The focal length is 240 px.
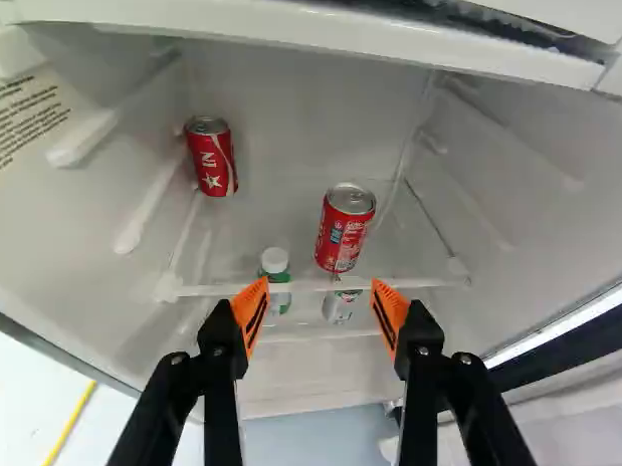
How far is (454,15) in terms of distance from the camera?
5.20 inches

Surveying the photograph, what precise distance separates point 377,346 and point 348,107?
55.3 cm

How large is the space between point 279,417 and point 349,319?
28.8 cm

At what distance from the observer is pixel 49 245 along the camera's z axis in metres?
0.145

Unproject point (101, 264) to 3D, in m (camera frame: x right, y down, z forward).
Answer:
(-0.162, 0.025, 0.189)

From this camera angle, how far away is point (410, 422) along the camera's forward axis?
84 millimetres

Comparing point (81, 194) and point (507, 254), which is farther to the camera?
point (507, 254)

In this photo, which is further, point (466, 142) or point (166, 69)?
point (466, 142)

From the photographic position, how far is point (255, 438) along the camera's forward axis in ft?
1.562

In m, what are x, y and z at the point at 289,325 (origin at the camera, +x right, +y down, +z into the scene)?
(-0.039, 0.175, 0.442)

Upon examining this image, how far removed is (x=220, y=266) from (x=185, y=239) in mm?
169

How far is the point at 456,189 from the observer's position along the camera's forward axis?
34.6 centimetres

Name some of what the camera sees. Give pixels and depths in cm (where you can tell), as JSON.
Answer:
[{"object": "white-capped bottle", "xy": [275, 267], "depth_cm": 35.3}, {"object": "silver can", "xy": [340, 305], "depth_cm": 39.4}, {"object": "glass shelf", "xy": [316, 286]}, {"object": "fridge", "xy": [131, 341], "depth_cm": 22.2}]

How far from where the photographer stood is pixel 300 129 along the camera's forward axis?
1.411ft

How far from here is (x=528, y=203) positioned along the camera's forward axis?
243 mm

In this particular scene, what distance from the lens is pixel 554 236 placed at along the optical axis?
0.217 metres

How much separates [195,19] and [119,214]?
0.164 metres

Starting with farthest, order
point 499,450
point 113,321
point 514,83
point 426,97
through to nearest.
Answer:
1. point 426,97
2. point 514,83
3. point 113,321
4. point 499,450
